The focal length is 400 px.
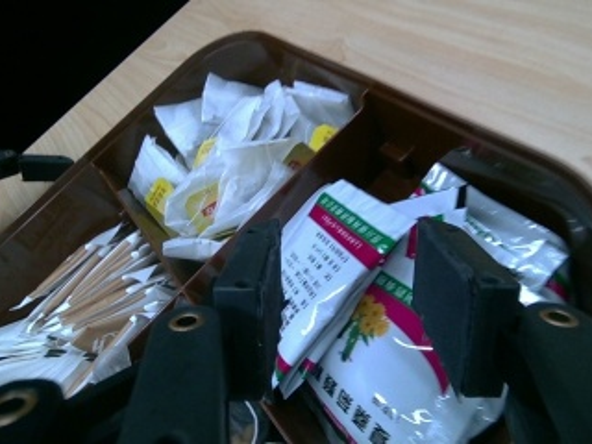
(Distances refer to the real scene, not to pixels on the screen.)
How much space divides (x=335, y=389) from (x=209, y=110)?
0.178m

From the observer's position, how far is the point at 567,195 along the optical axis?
0.127 m

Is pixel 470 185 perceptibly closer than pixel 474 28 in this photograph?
Yes

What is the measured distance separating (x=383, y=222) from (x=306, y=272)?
3.6 centimetres

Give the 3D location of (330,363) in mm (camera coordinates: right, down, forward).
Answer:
(13, 55, 155)

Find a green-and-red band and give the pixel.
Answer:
(352,224)

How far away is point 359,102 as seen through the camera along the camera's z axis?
0.198 metres

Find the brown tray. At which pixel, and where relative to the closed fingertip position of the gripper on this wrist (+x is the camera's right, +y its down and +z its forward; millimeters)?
(591, 230), offset (77, -4, 8)

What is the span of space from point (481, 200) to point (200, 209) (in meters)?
0.133

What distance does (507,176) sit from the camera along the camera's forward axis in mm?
150

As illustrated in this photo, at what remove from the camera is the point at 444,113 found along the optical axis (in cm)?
15.5

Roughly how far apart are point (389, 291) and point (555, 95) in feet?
0.503

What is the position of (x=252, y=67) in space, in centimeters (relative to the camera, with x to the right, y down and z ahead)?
(-2.7, -9.9, 25.8)

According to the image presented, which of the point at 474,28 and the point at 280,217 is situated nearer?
the point at 280,217

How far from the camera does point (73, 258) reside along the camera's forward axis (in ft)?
0.788

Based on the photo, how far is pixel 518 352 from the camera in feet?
0.207

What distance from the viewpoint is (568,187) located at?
12.4 centimetres

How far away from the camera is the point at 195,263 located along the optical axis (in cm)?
20.2
